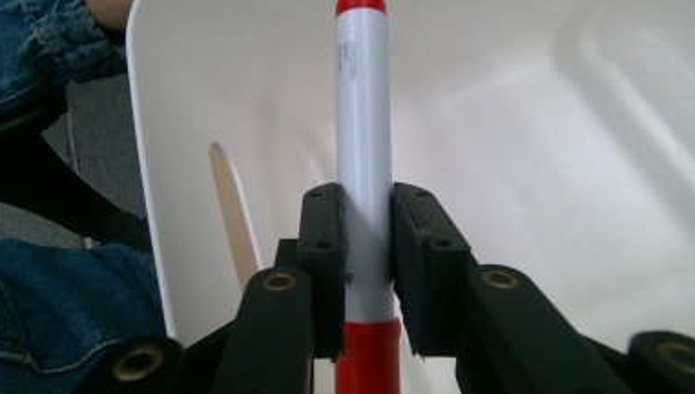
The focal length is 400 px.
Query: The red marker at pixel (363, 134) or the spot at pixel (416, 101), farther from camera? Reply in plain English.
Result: That would be the spot at pixel (416, 101).
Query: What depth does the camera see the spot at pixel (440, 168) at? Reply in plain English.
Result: 231 millimetres, roughly.
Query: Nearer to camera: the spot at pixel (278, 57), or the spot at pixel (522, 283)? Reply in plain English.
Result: Closer: the spot at pixel (522, 283)
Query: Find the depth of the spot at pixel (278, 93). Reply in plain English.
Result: The camera is 197 millimetres from the spot at pixel (278, 93).
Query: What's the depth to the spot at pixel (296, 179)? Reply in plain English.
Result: 231 millimetres from the camera.
